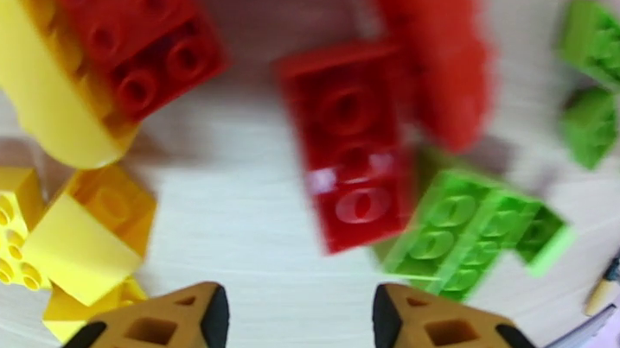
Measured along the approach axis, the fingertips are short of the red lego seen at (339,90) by 0.031m.
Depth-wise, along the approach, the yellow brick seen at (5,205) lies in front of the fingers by 0.009m.
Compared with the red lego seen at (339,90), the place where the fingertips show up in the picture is lower.
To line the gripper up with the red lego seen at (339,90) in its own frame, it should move 0.009m to the right and 0.047m up.
